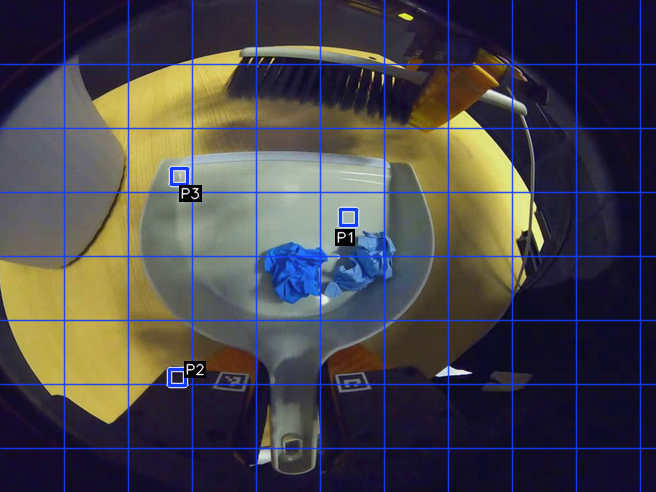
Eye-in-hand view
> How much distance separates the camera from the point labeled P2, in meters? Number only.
0.058
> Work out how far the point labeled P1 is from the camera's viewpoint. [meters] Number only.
0.159
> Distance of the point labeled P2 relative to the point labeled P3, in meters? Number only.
0.149
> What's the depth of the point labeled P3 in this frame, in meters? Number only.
0.128
